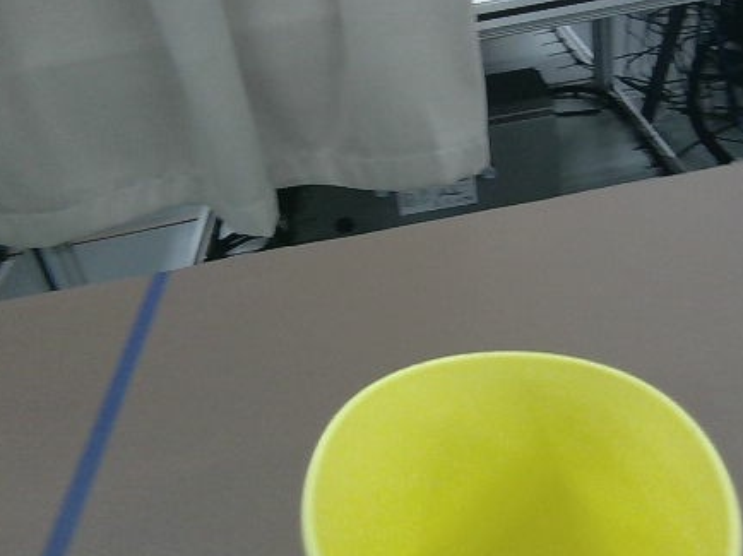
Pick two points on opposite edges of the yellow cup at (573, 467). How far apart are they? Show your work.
Real span: about 7.2 cm
Edge pixels: (309, 467), (723, 467)
Apparent span = 723 - 309 = 414 px
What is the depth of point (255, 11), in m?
1.027
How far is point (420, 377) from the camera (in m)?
0.160
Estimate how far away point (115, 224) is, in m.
1.111
